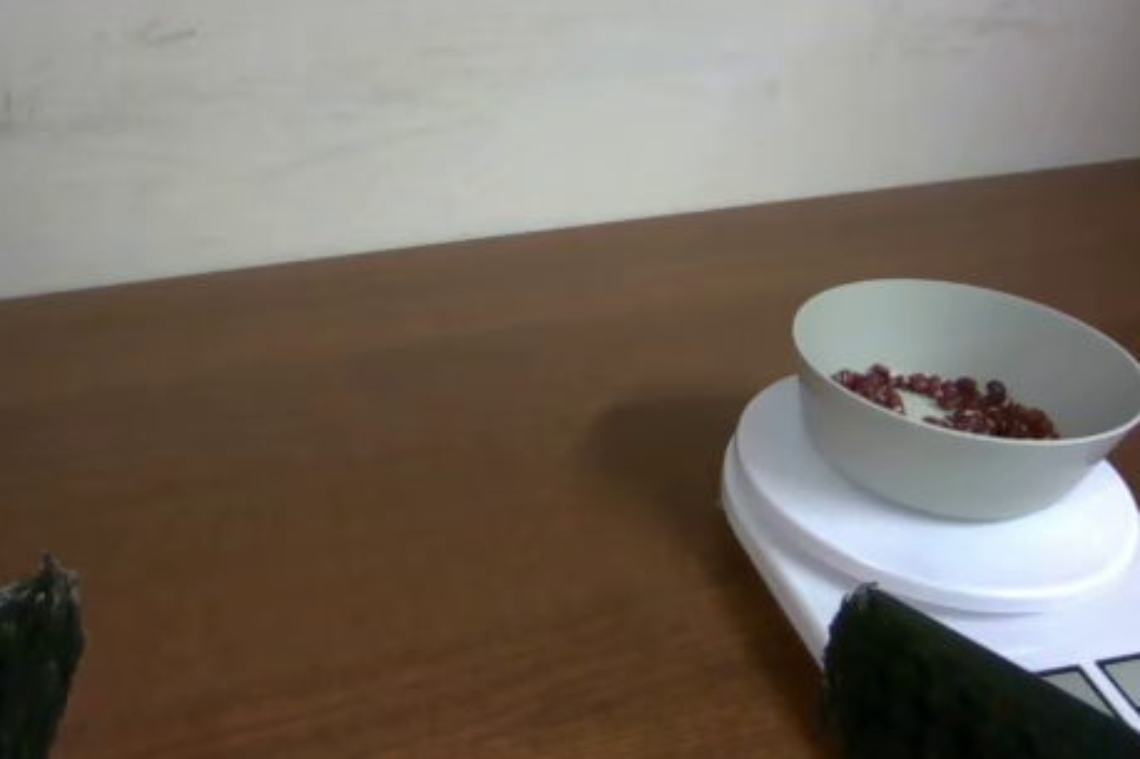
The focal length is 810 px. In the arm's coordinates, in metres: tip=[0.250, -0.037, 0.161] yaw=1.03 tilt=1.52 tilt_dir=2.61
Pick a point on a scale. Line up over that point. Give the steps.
Scale: at (1071, 588)
Going straight down, the gripper lands: below the picture
Offset right in the picture ≈ 0.199 m
Offset up in the picture ≈ 0.132 m
Picture right, in the arm's axes = (cos(yaw), sin(yaw)) = (cos(1.03), sin(1.03)) = (0.515, 0.857)
Picture up, in the arm's axes = (-sin(yaw), cos(yaw)) = (-0.857, 0.515)
Move = offset right × picture right + offset up × picture up = 0.199 × (0.515, 0.857) + 0.132 × (-0.857, 0.515) = (-0.011, 0.239) m
Target = tip + move = (0.250, -0.037) + (-0.011, 0.239) = (0.239, 0.202) m
Distance to move = √((-0.011)² + 0.239²) = 0.239 m
Lined up already (within 0.02 m)? 0.239 ≥ 0.02, so no
